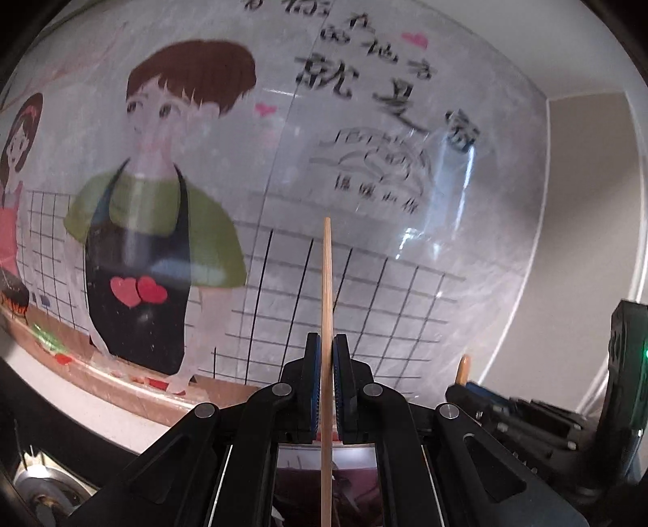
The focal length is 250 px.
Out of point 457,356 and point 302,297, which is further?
point 457,356

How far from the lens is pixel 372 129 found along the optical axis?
0.220 meters

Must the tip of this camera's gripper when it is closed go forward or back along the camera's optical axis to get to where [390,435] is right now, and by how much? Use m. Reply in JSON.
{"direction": "back", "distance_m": 0.075}

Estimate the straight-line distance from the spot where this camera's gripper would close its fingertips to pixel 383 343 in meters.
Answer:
0.185

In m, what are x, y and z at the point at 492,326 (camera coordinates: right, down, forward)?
(0.264, 0.083, 0.324)

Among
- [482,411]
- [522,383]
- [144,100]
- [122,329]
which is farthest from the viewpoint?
[522,383]

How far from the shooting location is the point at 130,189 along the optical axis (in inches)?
7.69

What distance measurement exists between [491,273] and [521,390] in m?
0.198

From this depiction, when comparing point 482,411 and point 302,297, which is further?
point 302,297

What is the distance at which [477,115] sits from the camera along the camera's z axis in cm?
22.8

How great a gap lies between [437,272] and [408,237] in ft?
0.196

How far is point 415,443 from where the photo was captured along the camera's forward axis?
0.051m

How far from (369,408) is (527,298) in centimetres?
38.9

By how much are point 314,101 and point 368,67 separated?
7.8 centimetres

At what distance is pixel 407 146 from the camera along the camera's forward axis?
23.0 centimetres

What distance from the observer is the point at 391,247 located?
0.259m

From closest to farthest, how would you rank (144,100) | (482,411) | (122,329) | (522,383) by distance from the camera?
(482,411), (144,100), (122,329), (522,383)

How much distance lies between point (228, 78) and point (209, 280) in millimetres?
215

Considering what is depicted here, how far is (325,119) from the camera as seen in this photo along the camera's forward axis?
211 millimetres

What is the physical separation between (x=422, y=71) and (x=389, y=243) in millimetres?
219

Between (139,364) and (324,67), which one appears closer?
(324,67)

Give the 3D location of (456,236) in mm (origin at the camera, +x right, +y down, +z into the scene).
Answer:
(158, -46, 269)

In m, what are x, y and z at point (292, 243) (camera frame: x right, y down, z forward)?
(-0.032, -0.030, 0.242)

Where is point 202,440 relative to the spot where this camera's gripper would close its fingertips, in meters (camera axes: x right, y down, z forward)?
(-0.033, 0.011, -0.079)

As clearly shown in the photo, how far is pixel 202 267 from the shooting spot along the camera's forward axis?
234 mm

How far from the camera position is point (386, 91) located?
0.687 feet

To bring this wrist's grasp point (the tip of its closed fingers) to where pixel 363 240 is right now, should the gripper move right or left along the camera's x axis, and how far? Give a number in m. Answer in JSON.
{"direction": "right", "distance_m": 0.039}
